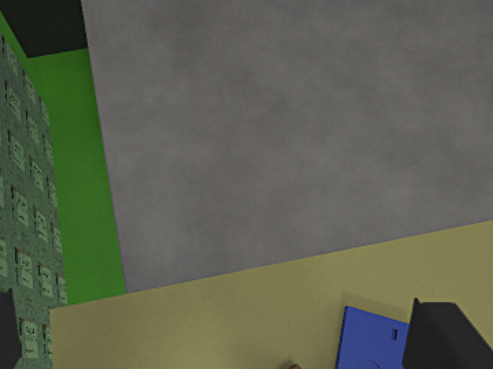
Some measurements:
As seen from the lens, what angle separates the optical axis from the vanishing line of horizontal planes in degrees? 68 degrees
